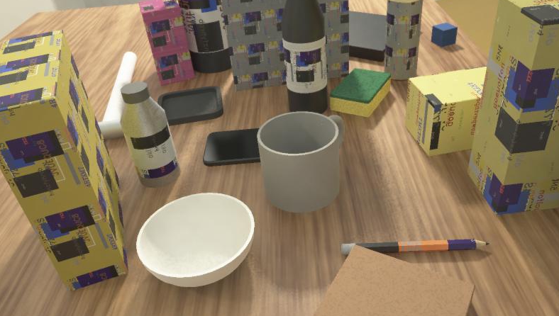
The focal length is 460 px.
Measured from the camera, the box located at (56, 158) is 37.2 centimetres away.
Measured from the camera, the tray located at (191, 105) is 73.7 centimetres away.
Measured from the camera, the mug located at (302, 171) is 47.7 centimetres away.
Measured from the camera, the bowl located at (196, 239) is 48.6 centimetres away.
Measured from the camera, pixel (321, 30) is 61.5 centimetres away.
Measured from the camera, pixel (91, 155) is 44.1 centimetres away.
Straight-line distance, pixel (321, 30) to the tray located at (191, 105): 24.8 centimetres.
